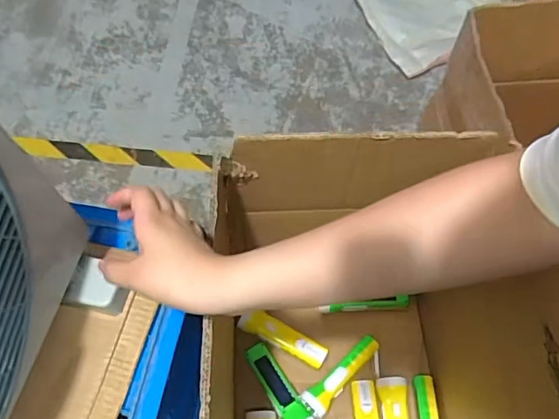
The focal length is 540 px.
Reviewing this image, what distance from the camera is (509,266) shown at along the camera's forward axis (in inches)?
14.82

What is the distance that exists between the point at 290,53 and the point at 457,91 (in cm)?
63.0

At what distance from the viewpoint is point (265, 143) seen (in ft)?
2.066

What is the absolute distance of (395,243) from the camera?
1.253 feet

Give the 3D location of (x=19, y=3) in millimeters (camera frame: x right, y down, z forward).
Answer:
(-716, -569, 1473)

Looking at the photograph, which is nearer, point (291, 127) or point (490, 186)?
point (490, 186)

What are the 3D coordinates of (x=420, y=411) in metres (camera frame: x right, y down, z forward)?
(0.235, 0.337, 0.893)

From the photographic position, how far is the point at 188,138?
123.5cm

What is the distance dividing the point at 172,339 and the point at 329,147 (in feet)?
0.952

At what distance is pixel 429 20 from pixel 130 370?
1.281m

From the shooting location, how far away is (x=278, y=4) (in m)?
1.457

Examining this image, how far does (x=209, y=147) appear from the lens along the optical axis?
1.226 metres

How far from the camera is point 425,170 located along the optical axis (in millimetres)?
696

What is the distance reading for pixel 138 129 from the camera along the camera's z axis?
1.251 m

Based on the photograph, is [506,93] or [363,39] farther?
[363,39]

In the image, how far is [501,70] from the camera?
2.988 ft

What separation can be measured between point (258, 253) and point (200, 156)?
0.836 meters

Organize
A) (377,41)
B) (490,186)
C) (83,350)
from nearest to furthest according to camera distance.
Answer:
1. (490,186)
2. (83,350)
3. (377,41)

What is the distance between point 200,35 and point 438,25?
62.5 centimetres

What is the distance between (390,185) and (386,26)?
2.726ft

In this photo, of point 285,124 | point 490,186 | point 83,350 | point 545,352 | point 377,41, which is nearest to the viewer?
point 490,186

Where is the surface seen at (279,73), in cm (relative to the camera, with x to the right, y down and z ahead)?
(-0.1, -33.7, 134.0)

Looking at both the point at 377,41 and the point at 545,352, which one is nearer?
the point at 545,352
